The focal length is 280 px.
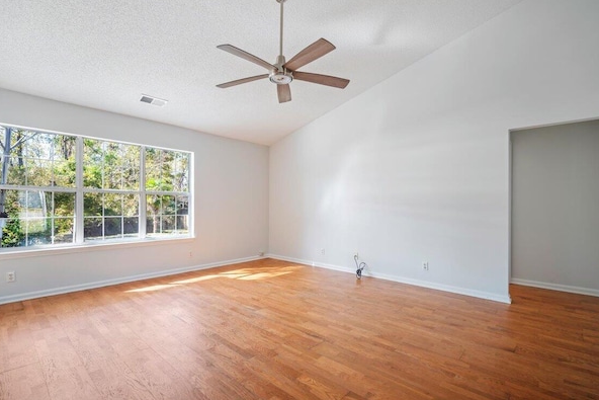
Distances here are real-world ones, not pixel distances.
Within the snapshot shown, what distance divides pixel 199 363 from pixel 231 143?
15.3 ft

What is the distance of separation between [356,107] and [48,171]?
16.2 feet

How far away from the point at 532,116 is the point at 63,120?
6.30 metres

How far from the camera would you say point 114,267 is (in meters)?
4.44

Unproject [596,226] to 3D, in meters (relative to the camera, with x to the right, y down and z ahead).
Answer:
(4.18, 0.37, 3.92)

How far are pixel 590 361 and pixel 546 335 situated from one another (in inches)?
18.3

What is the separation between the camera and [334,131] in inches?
220

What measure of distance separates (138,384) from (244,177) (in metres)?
4.73

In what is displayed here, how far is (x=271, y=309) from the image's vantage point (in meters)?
3.39

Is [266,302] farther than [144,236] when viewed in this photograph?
No

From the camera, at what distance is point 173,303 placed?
3592 millimetres

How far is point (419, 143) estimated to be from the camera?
4479mm

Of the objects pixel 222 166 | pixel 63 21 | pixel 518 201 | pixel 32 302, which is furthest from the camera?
pixel 222 166

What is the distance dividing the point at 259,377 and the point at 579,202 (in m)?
4.94

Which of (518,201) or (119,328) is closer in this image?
(119,328)

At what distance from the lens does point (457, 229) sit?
13.3 feet

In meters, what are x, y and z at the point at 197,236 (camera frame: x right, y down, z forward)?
(-1.98, 0.71, 5.47)

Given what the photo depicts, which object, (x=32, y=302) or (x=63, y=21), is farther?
(x=32, y=302)

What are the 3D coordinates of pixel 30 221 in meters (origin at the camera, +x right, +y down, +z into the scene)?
(-3.66, 0.29, 3.84)

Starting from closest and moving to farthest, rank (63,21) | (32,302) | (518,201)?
(63,21), (32,302), (518,201)

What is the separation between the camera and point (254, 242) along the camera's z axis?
257 inches

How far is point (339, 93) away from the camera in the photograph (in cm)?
499

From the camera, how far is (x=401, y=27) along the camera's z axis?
3648mm
